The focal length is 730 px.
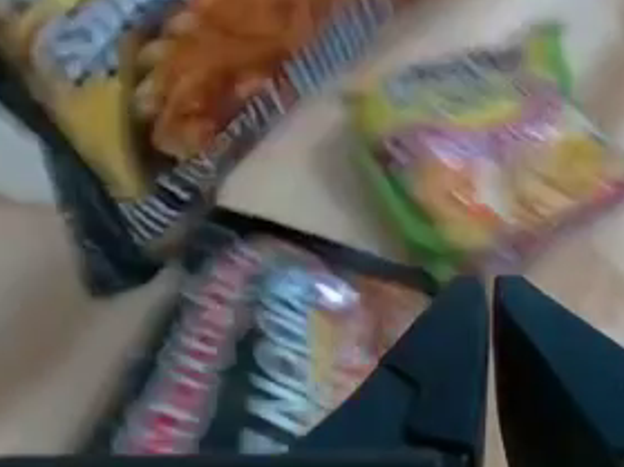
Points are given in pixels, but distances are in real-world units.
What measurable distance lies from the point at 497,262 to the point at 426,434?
10.78 inches

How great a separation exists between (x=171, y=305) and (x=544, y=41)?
10.19 inches

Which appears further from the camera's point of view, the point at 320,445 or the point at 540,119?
the point at 540,119

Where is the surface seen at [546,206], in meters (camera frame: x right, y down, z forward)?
(0.110, -0.012, 0.328)

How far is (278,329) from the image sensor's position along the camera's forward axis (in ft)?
0.83

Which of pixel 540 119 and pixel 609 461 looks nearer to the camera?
pixel 609 461

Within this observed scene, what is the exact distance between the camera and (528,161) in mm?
340

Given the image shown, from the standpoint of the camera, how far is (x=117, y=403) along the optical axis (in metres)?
0.24

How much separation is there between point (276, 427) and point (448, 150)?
0.515 ft

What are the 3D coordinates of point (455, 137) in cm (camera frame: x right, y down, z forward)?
(6.9, -4.6, 34.0)

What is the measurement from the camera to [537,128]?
14.01 inches

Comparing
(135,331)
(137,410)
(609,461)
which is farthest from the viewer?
(135,331)

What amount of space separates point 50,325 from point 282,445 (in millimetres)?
98

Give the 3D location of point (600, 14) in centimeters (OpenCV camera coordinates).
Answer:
(20.5, -15.6, 48.4)

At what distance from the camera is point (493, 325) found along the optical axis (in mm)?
90

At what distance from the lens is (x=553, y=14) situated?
466mm

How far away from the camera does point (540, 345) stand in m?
0.08

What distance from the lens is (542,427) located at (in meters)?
0.08

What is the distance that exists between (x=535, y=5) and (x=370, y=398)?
45.3cm

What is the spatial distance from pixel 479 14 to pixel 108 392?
311 millimetres

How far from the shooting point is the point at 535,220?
0.32 m

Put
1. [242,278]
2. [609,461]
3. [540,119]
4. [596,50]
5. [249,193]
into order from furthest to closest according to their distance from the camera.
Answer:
[596,50] > [540,119] > [249,193] > [242,278] > [609,461]
